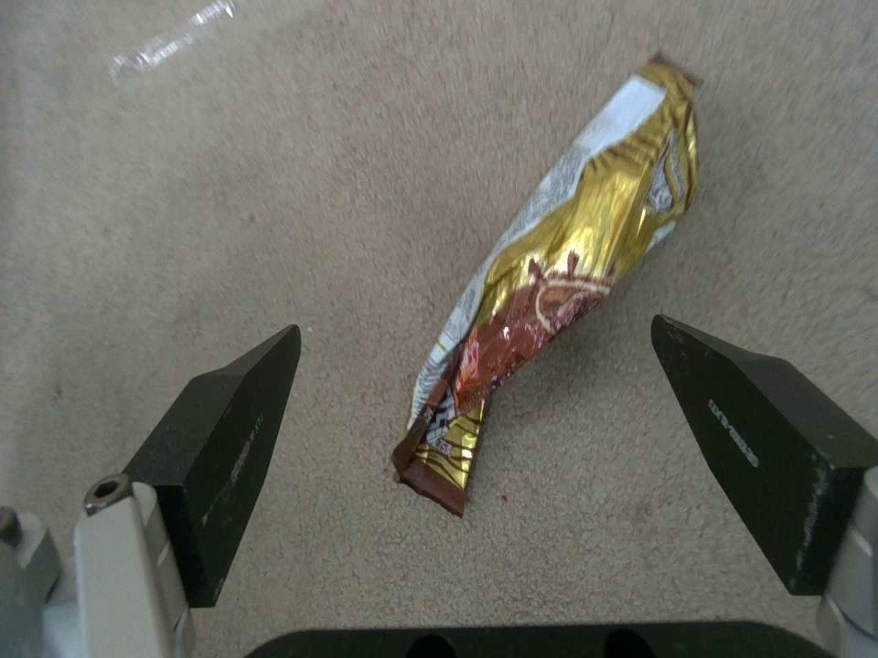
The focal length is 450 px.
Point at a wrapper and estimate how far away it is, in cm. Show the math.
Position in the image: (617, 193)
Edges: (496, 243), (588, 310)
Size in the image = sqrt((588 - 496)^2 + (310 - 243)^2) = 114 px
True size ≈ 4.4 cm
Depth = focal length * true size / size in the image = 450 * 4.4 / 114 = 17.4 cm
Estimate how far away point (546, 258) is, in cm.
17.5
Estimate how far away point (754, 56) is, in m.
0.21
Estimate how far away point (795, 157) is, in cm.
19.7
